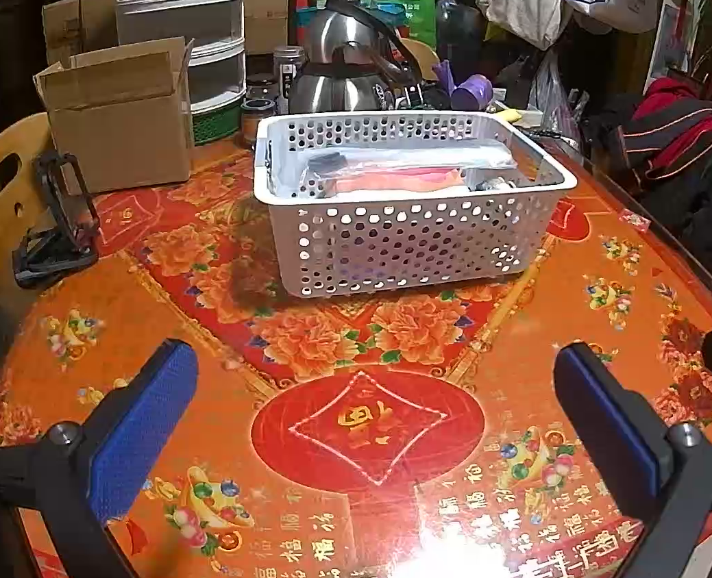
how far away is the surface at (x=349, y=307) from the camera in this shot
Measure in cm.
41 centimeters
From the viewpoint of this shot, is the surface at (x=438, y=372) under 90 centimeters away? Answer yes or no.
Yes
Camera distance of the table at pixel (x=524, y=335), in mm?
383 millimeters
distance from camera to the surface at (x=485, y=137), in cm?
51 centimeters
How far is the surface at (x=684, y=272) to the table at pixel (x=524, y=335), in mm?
301 millimeters
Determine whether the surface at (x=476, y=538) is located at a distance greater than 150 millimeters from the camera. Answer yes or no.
Yes
